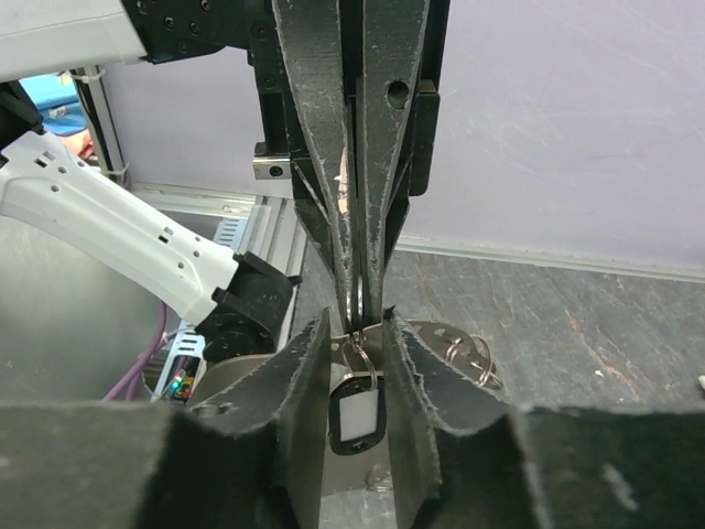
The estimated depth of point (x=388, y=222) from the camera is 20 centimeters.
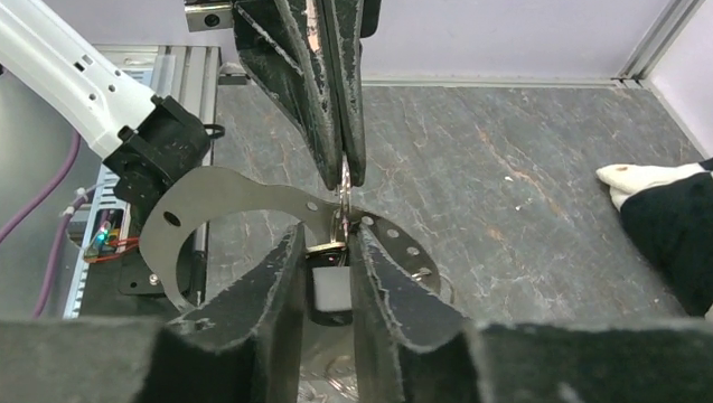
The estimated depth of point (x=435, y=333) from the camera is 7 centimeters.
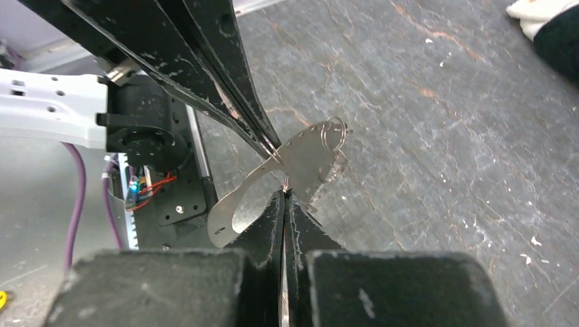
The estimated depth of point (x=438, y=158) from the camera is 39 centimeters.
